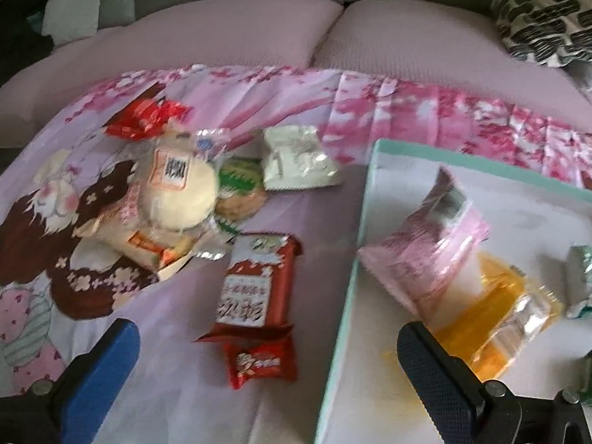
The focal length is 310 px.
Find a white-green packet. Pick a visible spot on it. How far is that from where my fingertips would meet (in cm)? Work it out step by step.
Where the fingertips would meet: at (268, 316), depth ≈ 12.9 cm
White-green packet: at (296, 162), depth ≈ 24.3 cm
Ahead = object depth − fingertip depth = 24.3 − 12.9 = 11.4 cm
Right of the fingertips ≈ 2.3 cm
Down from the fingertips ≈ -9.1 cm
Total distance = √(ahead² + right² + down²) = √(11.4² + 2.3² + (-9.1)²) = 14.8 cm
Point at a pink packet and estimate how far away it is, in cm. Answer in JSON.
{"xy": [427, 258], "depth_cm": 15.7}
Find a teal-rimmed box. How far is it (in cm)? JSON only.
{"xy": [342, 329], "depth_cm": 15.6}
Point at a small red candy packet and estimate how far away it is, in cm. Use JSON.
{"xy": [261, 362], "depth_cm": 16.7}
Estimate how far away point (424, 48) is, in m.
0.398
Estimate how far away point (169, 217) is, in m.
0.197
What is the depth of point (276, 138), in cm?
25.8
